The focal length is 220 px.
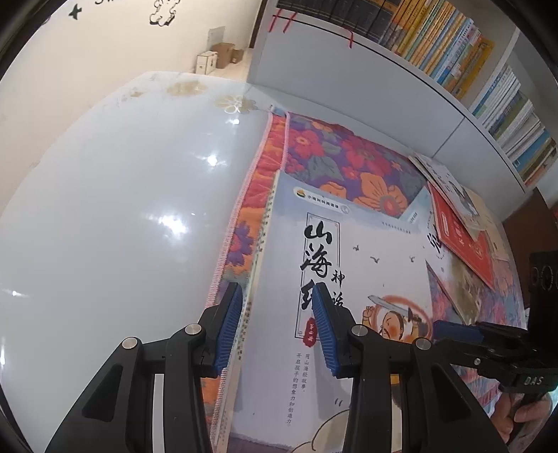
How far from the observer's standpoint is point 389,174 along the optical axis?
1.010ft

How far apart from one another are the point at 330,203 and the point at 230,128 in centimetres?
19.0

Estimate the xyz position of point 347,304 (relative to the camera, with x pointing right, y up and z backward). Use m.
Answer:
(0.048, -0.054, -0.140)

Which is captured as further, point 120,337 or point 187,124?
point 187,124

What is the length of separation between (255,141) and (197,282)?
0.197 metres

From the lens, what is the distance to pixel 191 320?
0.470ft

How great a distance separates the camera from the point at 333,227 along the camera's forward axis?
0.172 meters

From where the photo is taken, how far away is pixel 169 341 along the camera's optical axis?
0.066 m

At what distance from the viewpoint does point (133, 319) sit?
12.9cm

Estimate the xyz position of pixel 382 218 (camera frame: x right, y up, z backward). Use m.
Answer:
(0.101, 0.008, -0.196)

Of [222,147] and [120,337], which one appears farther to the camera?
[222,147]

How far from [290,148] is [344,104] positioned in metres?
0.250

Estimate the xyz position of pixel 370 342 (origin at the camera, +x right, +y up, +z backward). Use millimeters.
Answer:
(33, -42, -66)

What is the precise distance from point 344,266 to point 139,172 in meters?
0.228

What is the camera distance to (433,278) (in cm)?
22.0

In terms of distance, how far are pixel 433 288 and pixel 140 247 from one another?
32.1 centimetres

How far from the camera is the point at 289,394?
97 mm

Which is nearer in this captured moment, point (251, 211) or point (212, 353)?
point (212, 353)

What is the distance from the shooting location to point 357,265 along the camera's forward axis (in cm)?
15.9

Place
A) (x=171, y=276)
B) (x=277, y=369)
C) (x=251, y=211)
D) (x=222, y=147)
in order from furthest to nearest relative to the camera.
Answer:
(x=222, y=147) > (x=251, y=211) > (x=171, y=276) > (x=277, y=369)

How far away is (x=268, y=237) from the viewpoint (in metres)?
0.148

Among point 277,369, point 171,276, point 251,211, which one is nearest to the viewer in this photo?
point 277,369

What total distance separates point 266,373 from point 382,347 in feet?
0.227
